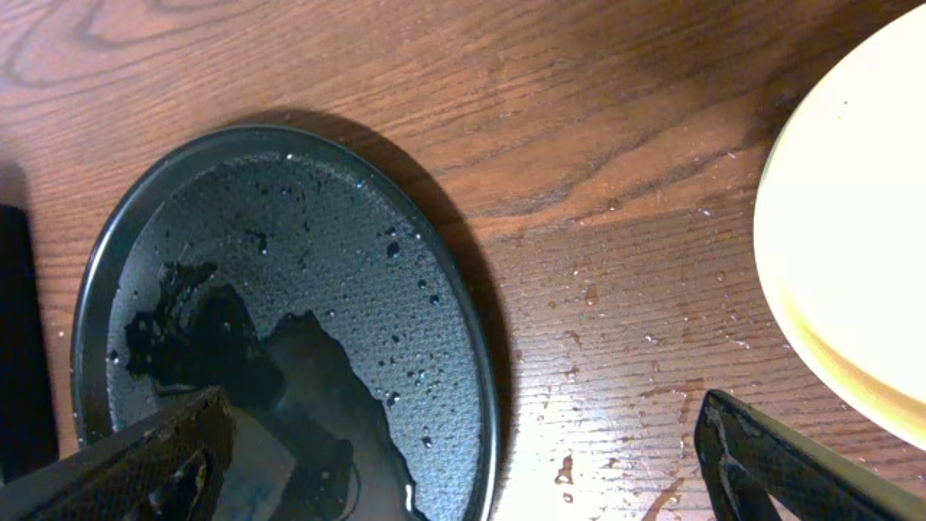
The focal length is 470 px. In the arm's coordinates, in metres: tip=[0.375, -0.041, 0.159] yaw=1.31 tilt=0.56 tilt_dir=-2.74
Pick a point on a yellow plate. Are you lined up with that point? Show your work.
Yellow plate: at (841, 203)
Where the gripper would land: (575, 325)
Gap right in the image: about 0.116 m
Gap up in the image: about 0.061 m
Image right, in the arm's axes = (cos(yaw), sin(yaw)) = (cos(1.31), sin(1.31)) = (0.258, 0.966)
Image up, in the arm's axes = (-sin(yaw), cos(yaw)) = (-0.966, 0.258)
Move = gap right * image right + gap up * image up = 0.116 * (0.258, 0.966) + 0.061 * (-0.966, 0.258) = (-0.029, 0.128) m
Goal = tip + move = (0.375, -0.041) + (-0.029, 0.128) = (0.346, 0.087) m
Distance to move = sqrt((-0.029)^2 + 0.128^2) = 0.131 m
Lined up (within 0.02 m)? 0.131 >= 0.02, so no
